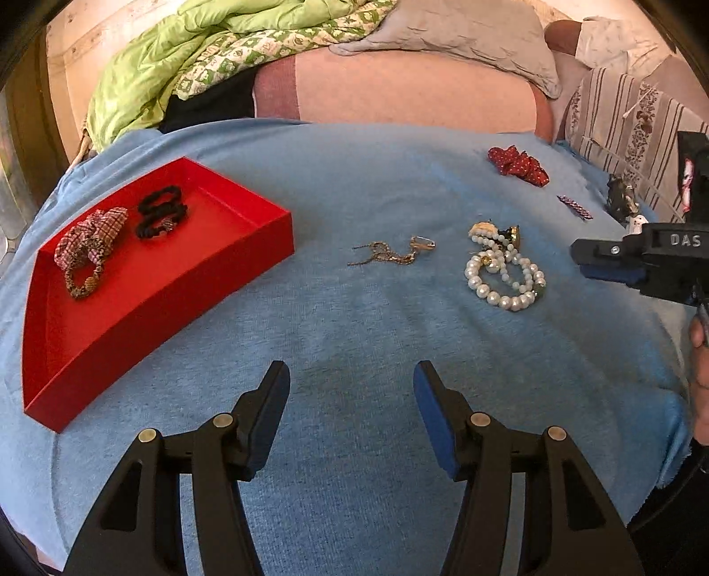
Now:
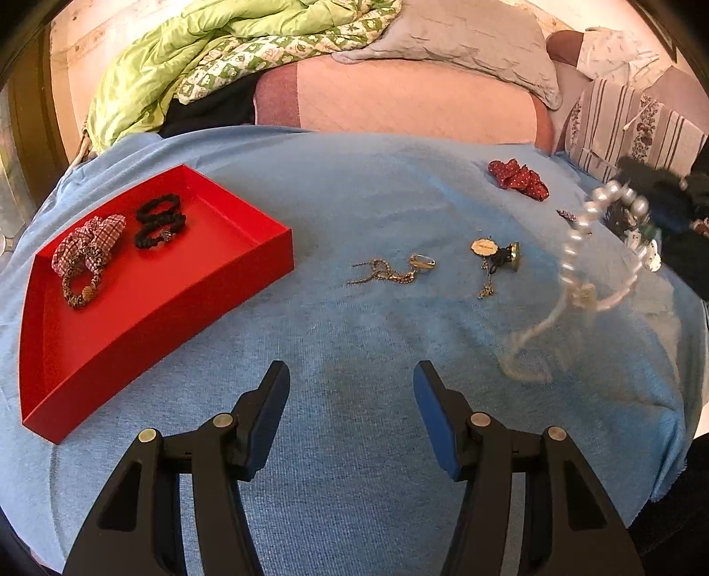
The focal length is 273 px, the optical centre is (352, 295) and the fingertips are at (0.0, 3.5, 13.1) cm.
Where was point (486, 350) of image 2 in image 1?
[488, 328]
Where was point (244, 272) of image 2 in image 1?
[245, 256]
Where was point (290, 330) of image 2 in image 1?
[291, 310]
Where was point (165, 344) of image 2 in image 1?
[166, 328]
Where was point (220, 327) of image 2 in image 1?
[222, 309]
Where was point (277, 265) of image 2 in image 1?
[277, 248]
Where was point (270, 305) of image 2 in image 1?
[271, 286]
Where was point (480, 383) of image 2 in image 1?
[482, 361]
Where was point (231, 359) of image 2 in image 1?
[232, 339]
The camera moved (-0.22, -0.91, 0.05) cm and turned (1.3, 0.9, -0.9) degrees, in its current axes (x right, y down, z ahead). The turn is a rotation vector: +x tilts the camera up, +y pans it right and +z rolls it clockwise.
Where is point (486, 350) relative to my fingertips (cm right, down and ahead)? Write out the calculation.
Match in image 1: (488, 328)
Lens distortion: too large to triangulate
Depth: about 15.5 cm
Right of the camera: about 8.5 cm
Down from the camera: about 3.4 cm
Offset = (right, down, depth) - fingertips = (8.5, 3.4, 15.5) - (0.0, 3.5, 13.1) = (8.5, -0.1, 2.4) cm
If I closed now, would that point be between the fingertips? no
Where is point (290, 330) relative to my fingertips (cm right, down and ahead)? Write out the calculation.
Match in image 1: (291, 310)
Lens distortion: small
With the camera's turn undone = (291, 310) rotated by (-1.3, -0.9, 0.9) degrees = (286, 315)
Disparity in y = 315 - 330 = -15 px
Pixels from centre = 315 - 295 = 20 px
Depth = (focal length * move down - pixels from centre * move ahead) / disparity = (273 * (-0.91) - 20 * 0.05) / (-15) = (-248.43 - 1) / (-15) = -249.43 / (-15) = 16.6 cm
Right of the camera = (x - centre x) * depth / focal length = (290 - 352) * 16.6 / 273 = -3.8 cm
Down from the camera = (y - centre y) * depth / focal length = (330 - 295) * 16.6 / 273 = 2.1 cm
Offset = (right, down, depth) - fingertips = (-3.8, 2.1, 16.6) - (0.0, 3.5, 13.1) = (-3.8, -1.4, 3.5) cm
If I closed now, would that point be between the fingertips? no
